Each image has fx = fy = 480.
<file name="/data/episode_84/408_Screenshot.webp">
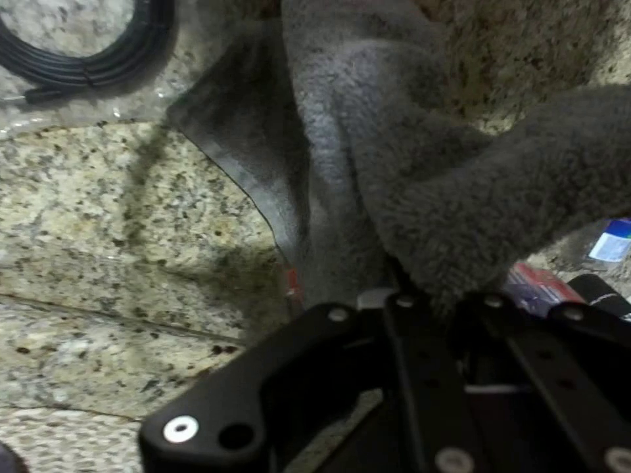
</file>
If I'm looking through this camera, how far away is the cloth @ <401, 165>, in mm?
About 147 millimetres.
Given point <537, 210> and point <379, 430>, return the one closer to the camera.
Point <379, 430>.
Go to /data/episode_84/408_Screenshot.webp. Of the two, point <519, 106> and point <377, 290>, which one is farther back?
Point <519, 106>.
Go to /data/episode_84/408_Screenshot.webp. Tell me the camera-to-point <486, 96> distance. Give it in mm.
About 437 millimetres.
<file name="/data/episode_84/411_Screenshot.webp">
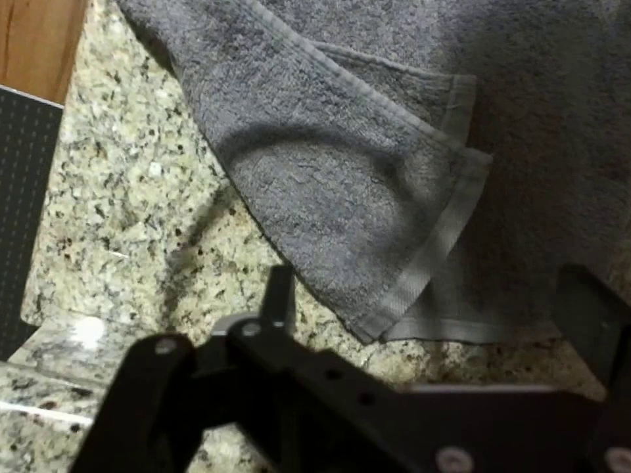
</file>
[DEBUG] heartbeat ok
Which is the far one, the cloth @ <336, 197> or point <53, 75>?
Point <53, 75>.
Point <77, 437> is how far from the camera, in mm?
About 262 millimetres.
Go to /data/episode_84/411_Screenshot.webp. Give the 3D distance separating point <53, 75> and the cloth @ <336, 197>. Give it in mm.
About 1078 millimetres.
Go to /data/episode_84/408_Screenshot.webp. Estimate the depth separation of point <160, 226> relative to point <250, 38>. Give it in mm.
About 81 millimetres.
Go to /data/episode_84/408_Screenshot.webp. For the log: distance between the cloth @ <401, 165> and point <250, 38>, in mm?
About 247 millimetres.
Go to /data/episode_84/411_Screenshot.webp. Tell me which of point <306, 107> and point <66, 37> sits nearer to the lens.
Point <306, 107>.
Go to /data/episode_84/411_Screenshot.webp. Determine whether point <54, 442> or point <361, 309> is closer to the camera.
Point <54, 442>.
